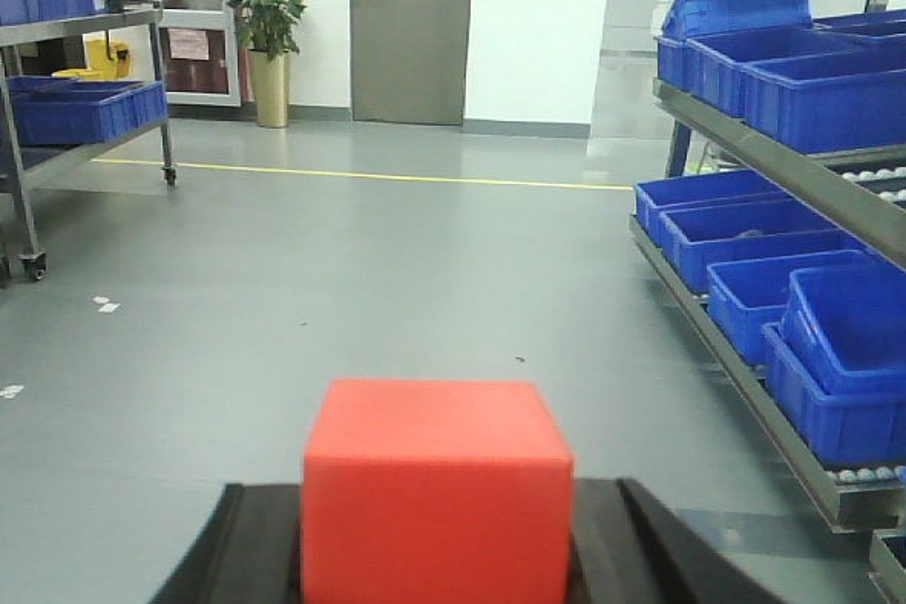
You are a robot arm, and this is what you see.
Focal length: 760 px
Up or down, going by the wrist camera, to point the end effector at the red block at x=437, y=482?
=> up
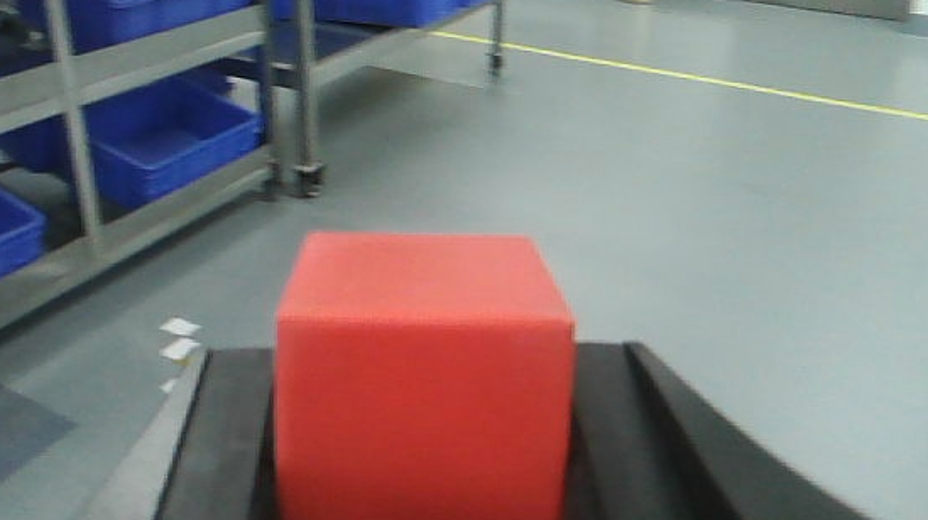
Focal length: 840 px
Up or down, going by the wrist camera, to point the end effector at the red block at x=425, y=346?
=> up
